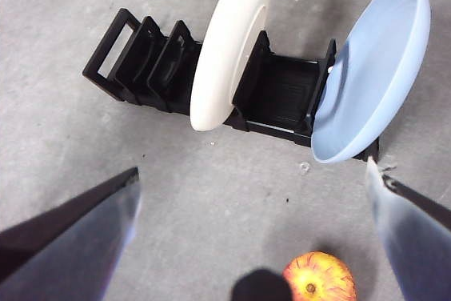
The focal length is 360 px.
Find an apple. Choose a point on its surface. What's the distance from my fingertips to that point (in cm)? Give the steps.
Where the fingertips would meet: at (256, 177), depth: about 13.4 cm
Apple: at (317, 278), depth: about 32.2 cm
Forward = object depth - fingertip depth = 32.2 - 13.4 = 18.8 cm
Right of the fingertips: about 5.5 cm
Down from the fingertips: about 12.6 cm
Straight-line distance = sqrt(forward^2 + right^2 + down^2) = sqrt(18.8^2 + 5.5^2 + 12.6^2) = 23.3 cm
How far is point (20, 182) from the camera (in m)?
0.545
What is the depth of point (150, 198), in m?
0.472
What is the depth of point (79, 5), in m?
0.694
